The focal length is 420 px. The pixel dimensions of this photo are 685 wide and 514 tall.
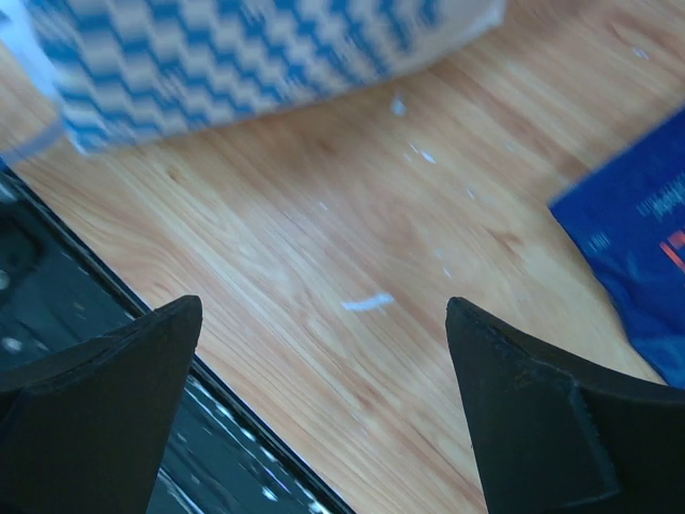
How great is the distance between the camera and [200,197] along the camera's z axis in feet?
0.991

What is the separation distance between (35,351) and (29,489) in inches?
11.58

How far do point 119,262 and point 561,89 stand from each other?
33.4 centimetres

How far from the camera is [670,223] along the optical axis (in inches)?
8.77

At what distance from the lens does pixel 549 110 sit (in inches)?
10.83

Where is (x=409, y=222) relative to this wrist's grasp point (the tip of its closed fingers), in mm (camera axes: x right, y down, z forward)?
(54, -41, 133)

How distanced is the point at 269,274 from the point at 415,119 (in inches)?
5.82

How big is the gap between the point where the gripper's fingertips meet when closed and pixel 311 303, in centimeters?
14.0

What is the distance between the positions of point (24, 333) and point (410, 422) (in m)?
0.290

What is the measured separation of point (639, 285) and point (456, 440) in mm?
144

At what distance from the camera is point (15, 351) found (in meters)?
0.307

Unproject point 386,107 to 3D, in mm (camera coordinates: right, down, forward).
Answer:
(33, -102, 289)

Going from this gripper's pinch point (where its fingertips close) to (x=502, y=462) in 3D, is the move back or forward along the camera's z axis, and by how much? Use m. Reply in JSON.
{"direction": "back", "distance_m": 0.048}

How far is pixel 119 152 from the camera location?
0.312 m

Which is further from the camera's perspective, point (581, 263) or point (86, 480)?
point (581, 263)

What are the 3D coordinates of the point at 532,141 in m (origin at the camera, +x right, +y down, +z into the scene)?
(0.128, -0.075, 0.275)

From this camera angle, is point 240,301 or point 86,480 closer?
point 86,480

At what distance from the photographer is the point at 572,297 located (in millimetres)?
267

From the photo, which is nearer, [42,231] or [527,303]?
[527,303]

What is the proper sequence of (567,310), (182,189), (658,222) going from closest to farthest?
1. (658,222)
2. (567,310)
3. (182,189)

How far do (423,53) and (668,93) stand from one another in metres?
0.160

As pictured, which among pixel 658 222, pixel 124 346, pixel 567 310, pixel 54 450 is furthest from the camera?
pixel 567 310

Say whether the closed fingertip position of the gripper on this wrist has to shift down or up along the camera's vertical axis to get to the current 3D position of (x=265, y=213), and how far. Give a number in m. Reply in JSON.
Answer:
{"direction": "up", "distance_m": 0.048}

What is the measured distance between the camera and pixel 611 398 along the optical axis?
0.062 metres

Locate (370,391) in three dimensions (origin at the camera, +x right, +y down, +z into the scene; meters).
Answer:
(0.021, 0.092, 0.279)

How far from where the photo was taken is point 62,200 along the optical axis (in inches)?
12.43

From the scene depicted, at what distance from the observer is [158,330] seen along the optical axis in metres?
0.116
